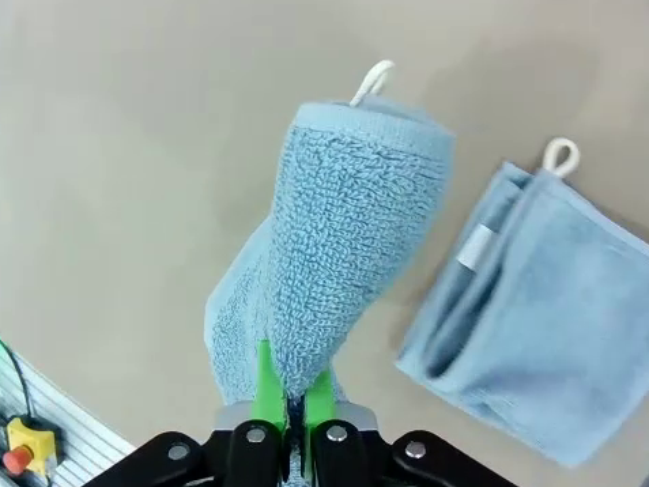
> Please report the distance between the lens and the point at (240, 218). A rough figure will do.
Its depth is about 398 mm.
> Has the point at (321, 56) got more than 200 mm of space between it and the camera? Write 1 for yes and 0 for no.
1
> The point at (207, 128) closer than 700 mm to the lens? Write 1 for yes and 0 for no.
1
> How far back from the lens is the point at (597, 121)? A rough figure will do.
The point at (597, 121) sits about 313 mm away.
